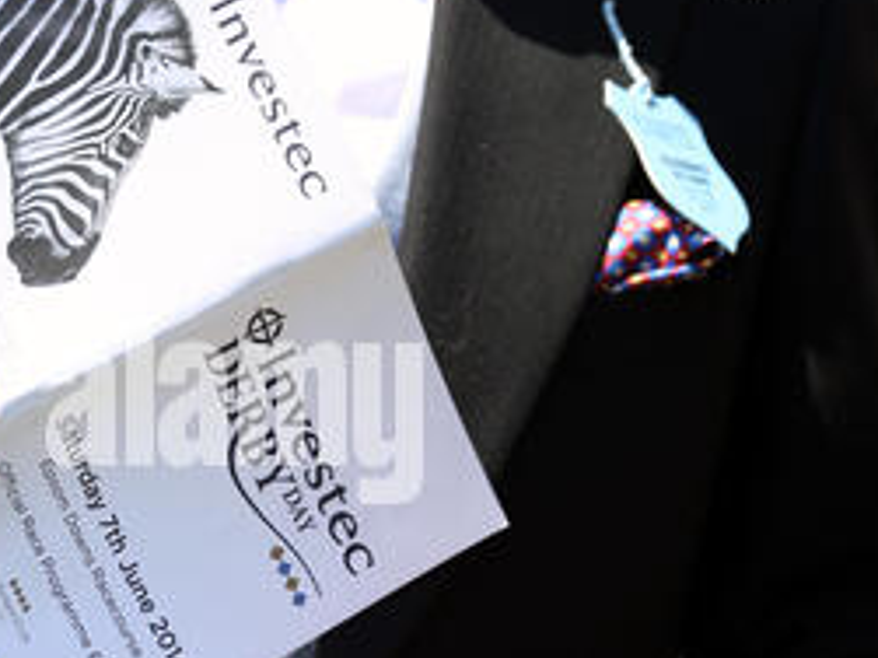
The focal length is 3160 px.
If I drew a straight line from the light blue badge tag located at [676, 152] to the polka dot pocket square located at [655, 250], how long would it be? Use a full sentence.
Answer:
distance from the light blue badge tag located at [676, 152] to the polka dot pocket square located at [655, 250] is roughly 4 centimetres
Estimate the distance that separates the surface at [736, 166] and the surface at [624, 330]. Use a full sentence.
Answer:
The distance from the surface at [736, 166] to the surface at [624, 330] is 9 centimetres.
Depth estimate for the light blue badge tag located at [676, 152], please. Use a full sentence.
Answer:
The depth of the light blue badge tag located at [676, 152] is 138 centimetres.
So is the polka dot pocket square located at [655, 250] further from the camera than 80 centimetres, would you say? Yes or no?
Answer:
yes
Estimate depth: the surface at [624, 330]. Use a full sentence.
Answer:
In camera coordinates, the surface at [624, 330] has a depth of 139 centimetres.
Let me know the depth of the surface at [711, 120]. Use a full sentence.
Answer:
The scene depth at the surface at [711, 120] is 141 centimetres.
